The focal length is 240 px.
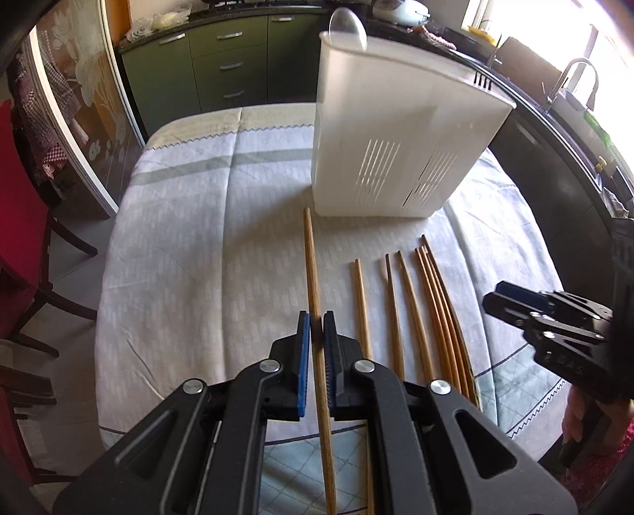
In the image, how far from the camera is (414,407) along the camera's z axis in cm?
6.6

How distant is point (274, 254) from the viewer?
8.24 inches

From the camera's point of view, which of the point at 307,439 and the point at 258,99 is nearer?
the point at 307,439

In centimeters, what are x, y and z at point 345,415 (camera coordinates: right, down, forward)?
(1.0, 5.3, 7.0)

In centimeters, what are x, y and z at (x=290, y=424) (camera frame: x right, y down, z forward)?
(-1.8, 12.1, 14.8)

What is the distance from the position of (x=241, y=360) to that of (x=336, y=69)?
0.661 ft

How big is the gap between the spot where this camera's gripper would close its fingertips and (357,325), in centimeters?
6.9

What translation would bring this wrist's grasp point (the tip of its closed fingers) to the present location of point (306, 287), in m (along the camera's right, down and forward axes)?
(-0.007, -0.012, 0.068)

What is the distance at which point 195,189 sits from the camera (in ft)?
0.774

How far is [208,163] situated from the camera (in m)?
0.255

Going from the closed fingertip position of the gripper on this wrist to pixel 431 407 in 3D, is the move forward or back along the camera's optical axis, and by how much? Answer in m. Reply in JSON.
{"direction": "back", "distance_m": 0.071}

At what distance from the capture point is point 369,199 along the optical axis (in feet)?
0.681

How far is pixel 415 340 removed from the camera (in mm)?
185

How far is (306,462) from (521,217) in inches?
16.39

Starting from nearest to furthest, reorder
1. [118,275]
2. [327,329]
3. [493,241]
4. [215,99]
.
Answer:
[327,329], [118,275], [493,241], [215,99]

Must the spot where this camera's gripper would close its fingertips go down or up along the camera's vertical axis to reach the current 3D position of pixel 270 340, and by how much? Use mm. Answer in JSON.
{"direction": "down", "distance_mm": 27}

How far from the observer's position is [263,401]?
0.068 meters

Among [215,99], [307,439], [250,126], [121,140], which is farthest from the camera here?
[215,99]

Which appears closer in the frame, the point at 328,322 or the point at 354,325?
the point at 328,322

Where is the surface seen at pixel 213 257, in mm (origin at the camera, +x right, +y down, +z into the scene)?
(-89, -2, 203)

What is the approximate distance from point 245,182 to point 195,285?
0.121 meters

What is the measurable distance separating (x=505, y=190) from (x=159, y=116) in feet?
5.735

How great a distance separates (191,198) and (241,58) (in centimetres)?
146.2

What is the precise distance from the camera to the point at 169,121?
1.204m

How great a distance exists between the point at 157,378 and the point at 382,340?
18.7cm

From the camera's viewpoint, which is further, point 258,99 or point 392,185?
point 258,99

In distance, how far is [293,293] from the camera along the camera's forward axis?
0.195 metres
